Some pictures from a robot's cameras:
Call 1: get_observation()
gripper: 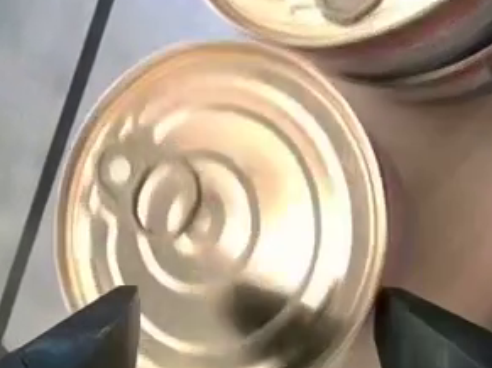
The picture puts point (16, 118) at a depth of 180 centimetres.
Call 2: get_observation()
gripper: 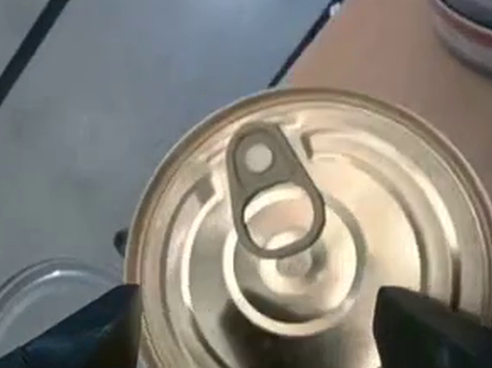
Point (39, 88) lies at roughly 153 centimetres from the camera.
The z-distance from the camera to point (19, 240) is 145 centimetres.
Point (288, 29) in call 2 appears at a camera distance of 128 centimetres.
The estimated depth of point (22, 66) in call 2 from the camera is 157 centimetres.
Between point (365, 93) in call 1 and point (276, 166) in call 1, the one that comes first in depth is point (276, 166) in call 1.
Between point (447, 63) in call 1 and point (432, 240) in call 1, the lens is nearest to point (447, 63) in call 1.
